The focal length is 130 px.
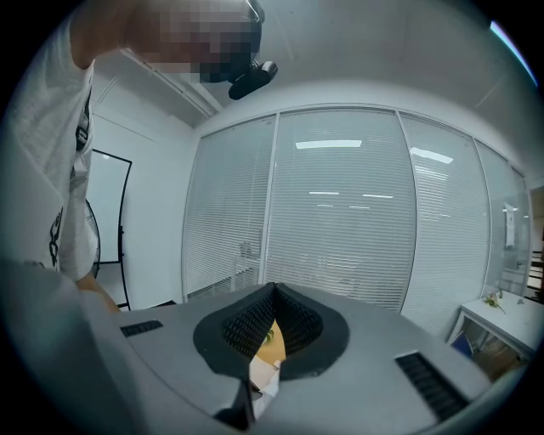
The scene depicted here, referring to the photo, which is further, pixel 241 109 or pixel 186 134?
pixel 186 134

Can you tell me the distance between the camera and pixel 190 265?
1284 mm

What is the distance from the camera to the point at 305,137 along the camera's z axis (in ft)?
3.244

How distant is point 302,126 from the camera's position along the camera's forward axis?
1.013 meters

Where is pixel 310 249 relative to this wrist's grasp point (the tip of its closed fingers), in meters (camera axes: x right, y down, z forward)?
(0.272, 0.166, 0.766)

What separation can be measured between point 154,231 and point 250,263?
1.289 meters

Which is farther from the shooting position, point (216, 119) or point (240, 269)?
point (216, 119)

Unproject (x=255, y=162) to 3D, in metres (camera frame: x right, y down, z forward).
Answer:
(-0.163, -0.513, 1.121)

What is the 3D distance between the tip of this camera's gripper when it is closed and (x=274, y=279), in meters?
0.930

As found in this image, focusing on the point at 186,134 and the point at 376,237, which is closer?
the point at 376,237

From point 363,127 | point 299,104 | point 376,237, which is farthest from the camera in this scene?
point 299,104

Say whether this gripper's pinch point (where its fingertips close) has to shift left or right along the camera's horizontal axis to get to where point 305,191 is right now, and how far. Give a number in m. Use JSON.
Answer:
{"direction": "right", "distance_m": 0.251}

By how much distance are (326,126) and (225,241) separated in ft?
4.538

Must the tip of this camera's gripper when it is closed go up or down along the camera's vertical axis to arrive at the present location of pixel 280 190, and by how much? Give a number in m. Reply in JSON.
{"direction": "up", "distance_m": 0.273}

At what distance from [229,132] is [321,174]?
1179 millimetres

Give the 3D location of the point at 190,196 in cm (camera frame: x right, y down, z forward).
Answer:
(-99.8, -26.4, 139.2)

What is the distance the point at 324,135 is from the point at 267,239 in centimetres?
98.9

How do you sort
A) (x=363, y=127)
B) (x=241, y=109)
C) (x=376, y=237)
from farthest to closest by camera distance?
1. (x=241, y=109)
2. (x=363, y=127)
3. (x=376, y=237)

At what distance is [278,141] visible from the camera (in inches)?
42.02

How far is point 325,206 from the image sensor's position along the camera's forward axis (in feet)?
2.860

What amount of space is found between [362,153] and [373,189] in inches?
11.78

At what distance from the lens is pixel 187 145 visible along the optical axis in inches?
60.74

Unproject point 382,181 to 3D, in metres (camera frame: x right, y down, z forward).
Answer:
(0.790, -0.267, 0.739)

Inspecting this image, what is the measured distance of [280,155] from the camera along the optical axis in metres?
1.041

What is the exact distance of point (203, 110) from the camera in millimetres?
1350

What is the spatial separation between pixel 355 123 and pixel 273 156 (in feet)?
2.608

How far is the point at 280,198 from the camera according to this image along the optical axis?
995 mm
